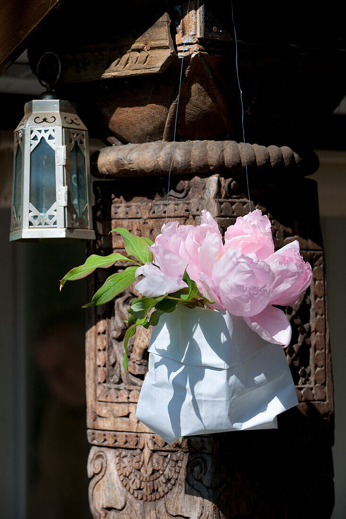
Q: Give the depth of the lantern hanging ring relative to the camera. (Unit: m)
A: Approximately 1.27 metres
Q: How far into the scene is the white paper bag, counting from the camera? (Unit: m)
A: Approximately 1.04 metres
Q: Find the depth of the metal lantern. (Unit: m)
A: Approximately 1.22 metres
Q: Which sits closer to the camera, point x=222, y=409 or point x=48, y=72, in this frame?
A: Point x=222, y=409
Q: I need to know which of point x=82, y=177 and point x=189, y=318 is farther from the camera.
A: Point x=82, y=177
